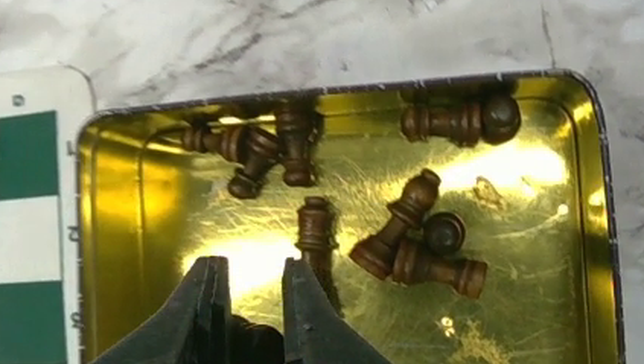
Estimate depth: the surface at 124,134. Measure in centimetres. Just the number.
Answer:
23.9
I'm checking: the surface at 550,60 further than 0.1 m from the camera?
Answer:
yes
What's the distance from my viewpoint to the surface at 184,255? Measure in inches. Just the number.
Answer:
10.6
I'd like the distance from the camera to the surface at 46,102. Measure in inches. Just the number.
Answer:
11.3
